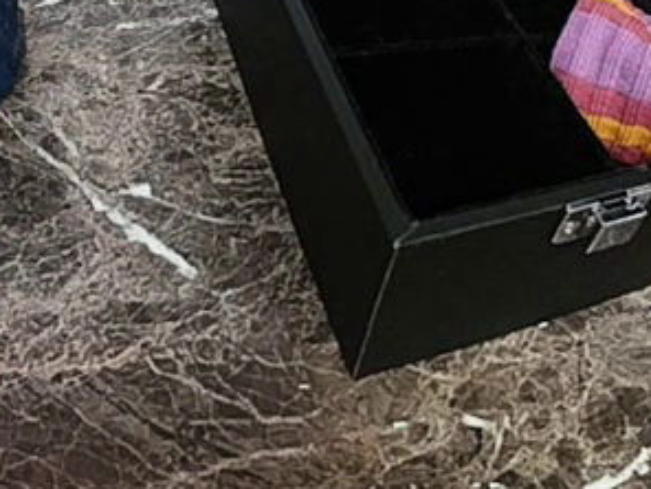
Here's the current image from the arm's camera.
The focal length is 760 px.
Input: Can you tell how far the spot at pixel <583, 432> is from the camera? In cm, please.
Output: approx. 23.3 centimetres
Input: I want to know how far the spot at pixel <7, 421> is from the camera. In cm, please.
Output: approx. 21.5 centimetres
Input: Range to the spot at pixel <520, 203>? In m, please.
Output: approx. 0.186 metres
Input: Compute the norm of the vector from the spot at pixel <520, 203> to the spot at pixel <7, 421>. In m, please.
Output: approx. 0.163 metres
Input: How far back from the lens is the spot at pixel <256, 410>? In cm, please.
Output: approx. 22.8 centimetres
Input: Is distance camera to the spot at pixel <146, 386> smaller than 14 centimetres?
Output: nope
